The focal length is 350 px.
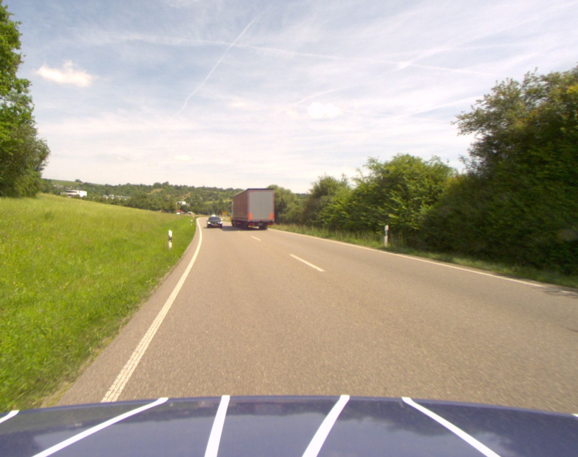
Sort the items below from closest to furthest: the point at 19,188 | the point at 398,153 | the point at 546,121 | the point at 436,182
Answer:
the point at 546,121
the point at 436,182
the point at 398,153
the point at 19,188

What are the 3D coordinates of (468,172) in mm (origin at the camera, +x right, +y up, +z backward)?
(6669, 2191, -15169)

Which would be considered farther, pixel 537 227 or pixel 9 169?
pixel 9 169

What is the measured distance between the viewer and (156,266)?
10522 mm

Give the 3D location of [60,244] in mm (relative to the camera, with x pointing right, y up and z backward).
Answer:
(-8444, -595, -11628)

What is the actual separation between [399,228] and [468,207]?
4.63 m

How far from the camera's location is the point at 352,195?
2624 cm

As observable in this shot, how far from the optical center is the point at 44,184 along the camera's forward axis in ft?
131

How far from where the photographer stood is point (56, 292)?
6962mm

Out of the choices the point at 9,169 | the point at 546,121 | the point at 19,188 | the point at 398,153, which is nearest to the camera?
the point at 546,121

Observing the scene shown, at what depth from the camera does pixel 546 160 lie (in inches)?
458

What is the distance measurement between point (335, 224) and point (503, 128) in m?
12.2

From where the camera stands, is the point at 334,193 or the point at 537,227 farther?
the point at 334,193

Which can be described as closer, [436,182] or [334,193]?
[436,182]

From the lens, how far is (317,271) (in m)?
10.5

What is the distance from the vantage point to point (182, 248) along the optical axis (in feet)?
52.0

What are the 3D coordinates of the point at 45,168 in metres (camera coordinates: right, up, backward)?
(-31.53, 7.76, -40.31)

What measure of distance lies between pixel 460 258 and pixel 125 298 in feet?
37.9

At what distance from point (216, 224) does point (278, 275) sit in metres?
32.4

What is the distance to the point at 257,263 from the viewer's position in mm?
11894

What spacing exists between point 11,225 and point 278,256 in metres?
10.8

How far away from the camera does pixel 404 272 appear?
10.4 metres

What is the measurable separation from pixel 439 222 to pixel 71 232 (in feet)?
53.4
